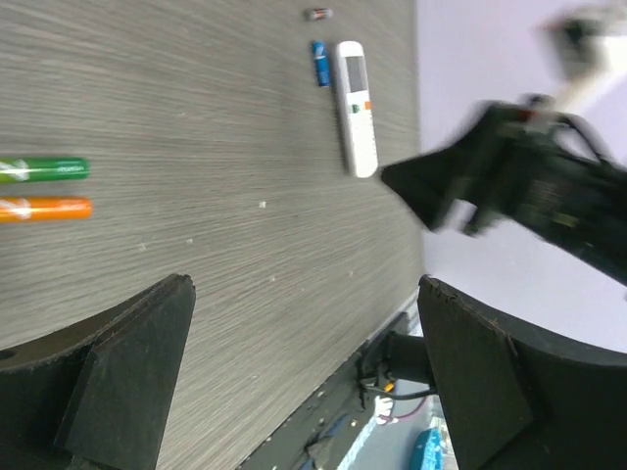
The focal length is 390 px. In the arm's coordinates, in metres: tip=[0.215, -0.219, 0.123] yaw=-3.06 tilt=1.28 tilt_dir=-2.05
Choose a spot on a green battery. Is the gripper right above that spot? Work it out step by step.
Green battery: at (31, 168)
Where the gripper would land: (127, 278)
Error right in the picture ≈ -0.052 m
Error up in the picture ≈ 0.045 m
Picture right, in the arm's axes = (cos(yaw), sin(yaw)) = (cos(-3.06), sin(-3.06)) = (-0.997, -0.082)
Picture up, in the arm's axes = (-sin(yaw), cos(yaw)) = (0.082, -0.997)
Move = error right × picture right + error up × picture up = -0.052 × (-0.997, -0.082) + 0.045 × (0.082, -0.997) = (0.056, -0.041) m
New position = tip + move = (0.215, -0.219) + (0.056, -0.041) = (0.271, -0.260) m
Distance to move = √(0.056² + (-0.041)²) = 0.069 m
Lined up (within 0.02 m)? 0.069 ≥ 0.02, so no
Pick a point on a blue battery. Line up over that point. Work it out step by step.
Blue battery: at (320, 61)
Where the gripper would land: (127, 278)
Error right in the picture ≈ 0.191 m
Error up in the picture ≈ 0.206 m
Picture right, in the arm's axes = (cos(yaw), sin(yaw)) = (cos(-3.06), sin(-3.06)) = (-0.997, -0.082)
Picture up, in the arm's axes = (-sin(yaw), cos(yaw)) = (0.082, -0.997)
Move = error right × picture right + error up × picture up = 0.191 × (-0.997, -0.082) + 0.206 × (0.082, -0.997) = (-0.174, -0.221) m
New position = tip + move = (0.215, -0.219) + (-0.174, -0.221) = (0.041, -0.440) m
Distance to move = √((-0.174)² + (-0.221)²) = 0.281 m
Lined up before the move (within 0.02 m)? 0.281 ≥ 0.02, so no
